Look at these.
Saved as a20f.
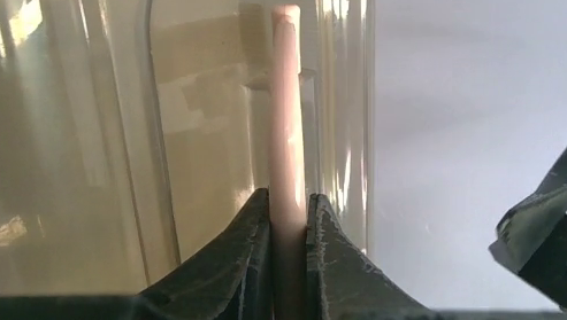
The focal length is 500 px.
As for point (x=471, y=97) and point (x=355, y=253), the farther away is point (x=471, y=97).
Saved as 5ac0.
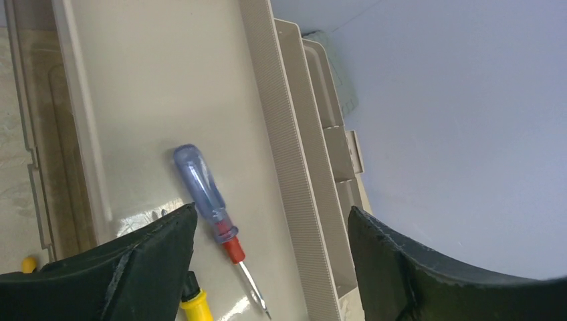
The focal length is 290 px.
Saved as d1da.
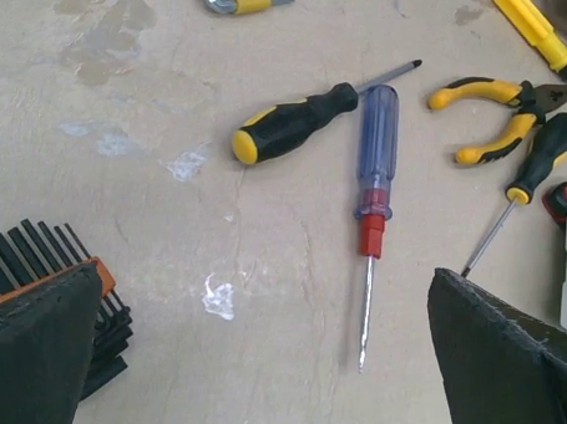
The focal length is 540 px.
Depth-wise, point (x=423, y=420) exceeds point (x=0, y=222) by 7.1 cm.
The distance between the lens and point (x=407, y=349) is 30.7 cm.
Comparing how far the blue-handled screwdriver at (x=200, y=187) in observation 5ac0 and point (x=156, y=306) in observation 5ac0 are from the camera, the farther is the blue-handled screwdriver at (x=200, y=187) in observation 5ac0.
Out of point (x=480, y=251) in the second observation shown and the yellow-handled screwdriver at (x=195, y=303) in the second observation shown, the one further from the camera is point (x=480, y=251) in the second observation shown.
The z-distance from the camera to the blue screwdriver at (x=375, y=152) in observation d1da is 30.7 cm.
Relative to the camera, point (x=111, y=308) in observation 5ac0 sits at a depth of 7.5 cm.
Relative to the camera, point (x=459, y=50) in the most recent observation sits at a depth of 37.7 cm.
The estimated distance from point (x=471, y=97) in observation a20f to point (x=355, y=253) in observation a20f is 54.7 cm.
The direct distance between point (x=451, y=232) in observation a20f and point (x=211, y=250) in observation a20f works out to 63.3 cm.
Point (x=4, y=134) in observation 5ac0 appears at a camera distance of 30.2 cm.
